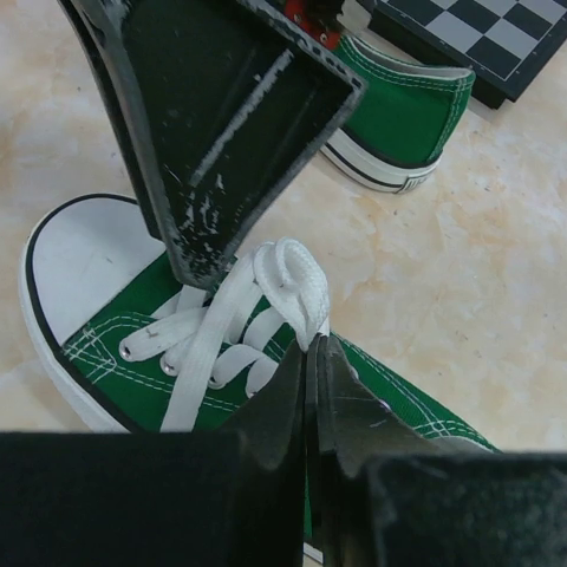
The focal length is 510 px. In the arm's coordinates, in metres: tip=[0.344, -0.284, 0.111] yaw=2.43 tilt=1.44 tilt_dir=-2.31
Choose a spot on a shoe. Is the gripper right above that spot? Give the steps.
Shoe: pixel (385, 148)
Spot straight below the gripper: (315, 349)
Offset right in the picture: about 0.051 m
Offset up in the picture: about 0.158 m
Picture right, in the arm's axes = (cos(yaw), sin(yaw)) = (cos(2.43), sin(2.43)) = (-0.757, 0.653)
Picture up, in the arm's axes = (-sin(yaw), cos(yaw)) = (-0.653, -0.757)
Move = offset right * picture right + offset up * picture up = 0.051 * (-0.757, 0.653) + 0.158 * (-0.653, -0.757) = (-0.142, -0.086) m
Goal = tip + move = (0.344, -0.284) + (-0.142, -0.086) = (0.202, -0.370) m
Length of the move = sqrt((-0.142)^2 + (-0.086)^2) = 0.166 m
Lined up (within 0.02 m)? 0.166 >= 0.02, so no
